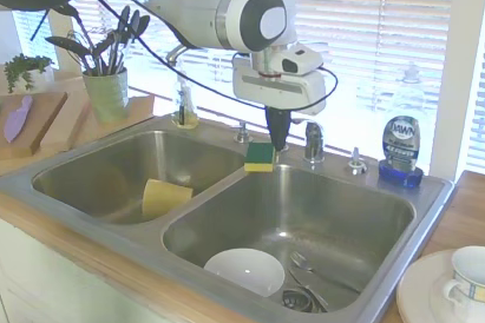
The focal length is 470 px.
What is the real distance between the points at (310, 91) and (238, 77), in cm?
17.2
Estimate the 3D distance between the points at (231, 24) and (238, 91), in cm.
23.1
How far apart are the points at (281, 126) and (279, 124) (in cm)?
0.7
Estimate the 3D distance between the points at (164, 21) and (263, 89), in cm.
22.3
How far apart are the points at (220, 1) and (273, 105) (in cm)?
23.0
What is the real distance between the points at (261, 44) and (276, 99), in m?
0.161
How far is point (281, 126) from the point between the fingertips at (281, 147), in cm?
5.8
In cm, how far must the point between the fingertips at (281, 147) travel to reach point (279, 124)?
6.0
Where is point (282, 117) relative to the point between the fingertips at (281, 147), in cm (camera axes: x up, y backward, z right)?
5.7, 5.4, 0.0
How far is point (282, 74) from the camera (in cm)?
80.7
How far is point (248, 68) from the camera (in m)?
0.870
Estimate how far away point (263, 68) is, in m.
0.811
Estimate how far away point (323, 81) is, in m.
0.810
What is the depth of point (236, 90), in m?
0.915
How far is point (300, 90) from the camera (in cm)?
81.2
